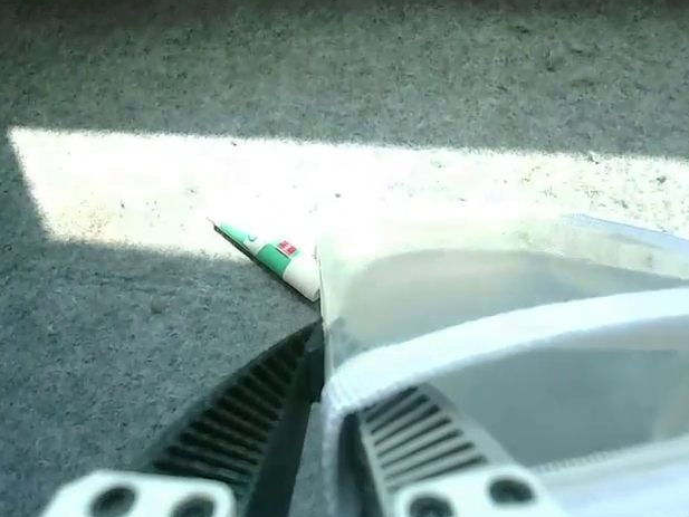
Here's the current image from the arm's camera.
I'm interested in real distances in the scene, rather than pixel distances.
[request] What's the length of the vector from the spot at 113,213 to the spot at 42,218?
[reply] Around 4.3 cm.
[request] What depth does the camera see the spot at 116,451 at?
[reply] Around 26.9 cm.
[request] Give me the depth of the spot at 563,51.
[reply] Around 32.1 cm.
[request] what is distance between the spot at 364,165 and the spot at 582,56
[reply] Around 15.4 cm.
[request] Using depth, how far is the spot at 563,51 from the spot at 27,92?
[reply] Around 34.5 cm.
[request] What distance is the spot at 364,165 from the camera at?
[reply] Around 30.5 cm.
